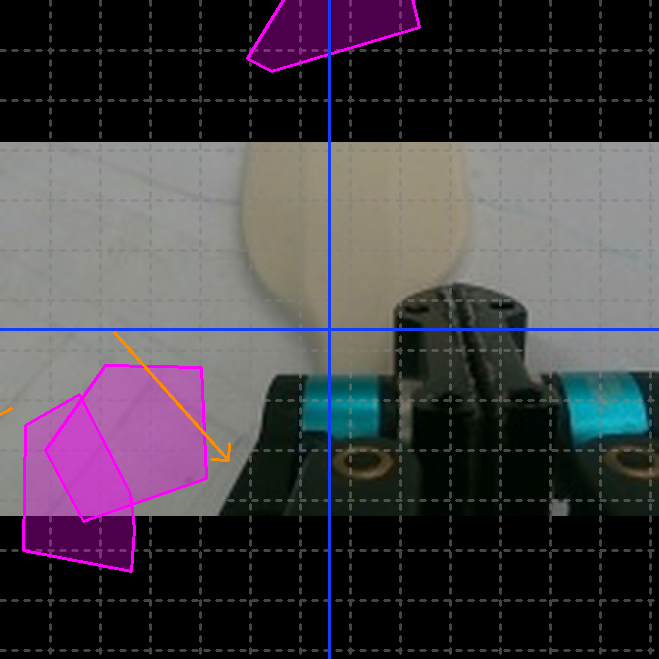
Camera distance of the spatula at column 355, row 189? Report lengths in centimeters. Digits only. 13.4
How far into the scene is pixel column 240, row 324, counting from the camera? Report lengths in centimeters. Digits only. 12.5
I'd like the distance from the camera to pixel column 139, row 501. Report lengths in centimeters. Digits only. 11.3
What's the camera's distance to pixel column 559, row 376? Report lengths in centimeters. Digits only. 8.3
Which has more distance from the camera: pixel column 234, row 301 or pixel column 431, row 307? pixel column 234, row 301
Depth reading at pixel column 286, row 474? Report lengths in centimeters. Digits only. 7.8
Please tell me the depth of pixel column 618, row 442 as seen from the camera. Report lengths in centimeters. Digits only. 7.1
